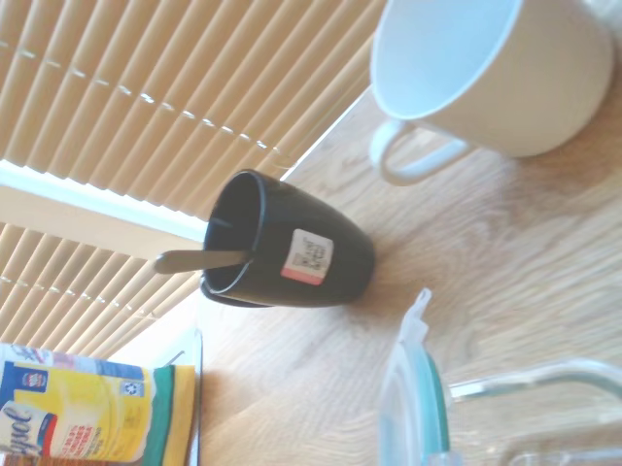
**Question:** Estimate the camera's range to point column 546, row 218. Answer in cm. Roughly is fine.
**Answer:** 30

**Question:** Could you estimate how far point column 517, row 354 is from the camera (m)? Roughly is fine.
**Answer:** 0.30

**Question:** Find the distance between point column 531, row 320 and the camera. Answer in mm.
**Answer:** 296

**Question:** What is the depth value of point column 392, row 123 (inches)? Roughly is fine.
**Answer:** 12

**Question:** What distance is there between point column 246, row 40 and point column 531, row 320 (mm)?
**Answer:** 344

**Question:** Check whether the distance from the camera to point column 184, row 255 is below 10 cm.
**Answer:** no

